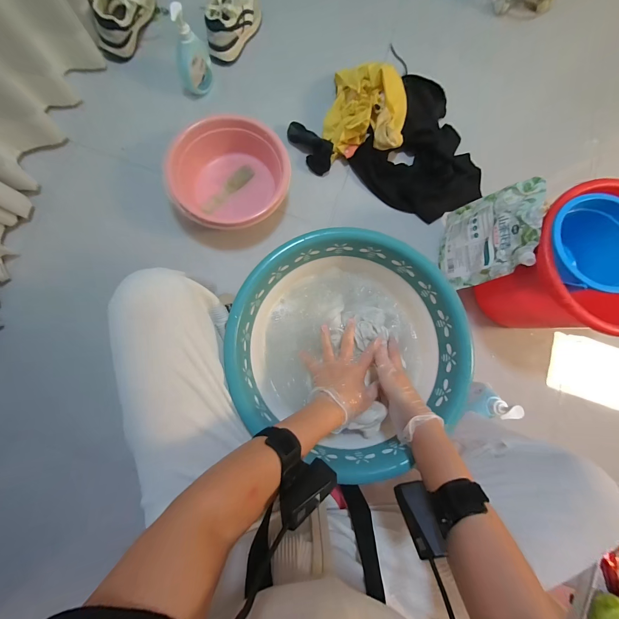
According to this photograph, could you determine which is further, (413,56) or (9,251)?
(413,56)

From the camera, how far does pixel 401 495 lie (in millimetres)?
327

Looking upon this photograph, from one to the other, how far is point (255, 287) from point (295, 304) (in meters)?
0.108

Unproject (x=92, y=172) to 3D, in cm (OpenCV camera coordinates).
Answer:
(-75.1, -47.4, 97.3)

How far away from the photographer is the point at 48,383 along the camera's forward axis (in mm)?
918

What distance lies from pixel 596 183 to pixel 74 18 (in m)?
1.360

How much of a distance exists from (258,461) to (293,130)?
35.48 inches

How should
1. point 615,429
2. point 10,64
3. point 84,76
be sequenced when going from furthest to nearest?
point 615,429 → point 84,76 → point 10,64

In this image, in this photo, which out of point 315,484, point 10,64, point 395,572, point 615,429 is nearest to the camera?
point 315,484

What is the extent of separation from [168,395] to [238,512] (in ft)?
0.537

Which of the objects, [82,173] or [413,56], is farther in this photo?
[413,56]

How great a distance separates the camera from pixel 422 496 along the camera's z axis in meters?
0.320

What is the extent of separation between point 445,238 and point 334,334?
0.546 m

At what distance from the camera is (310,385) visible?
489mm

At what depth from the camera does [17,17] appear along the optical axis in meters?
0.681

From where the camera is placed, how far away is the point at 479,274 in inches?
27.83

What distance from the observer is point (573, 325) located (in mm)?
601

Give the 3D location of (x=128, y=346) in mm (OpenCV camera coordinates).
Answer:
(-218, 44, 339)

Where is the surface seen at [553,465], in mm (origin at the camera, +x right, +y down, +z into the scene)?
(348, 223, 401)

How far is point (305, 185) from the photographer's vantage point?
0.879 m

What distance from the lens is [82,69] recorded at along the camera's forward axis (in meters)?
0.834

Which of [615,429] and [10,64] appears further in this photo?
[615,429]

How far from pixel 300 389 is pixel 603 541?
0.438 m
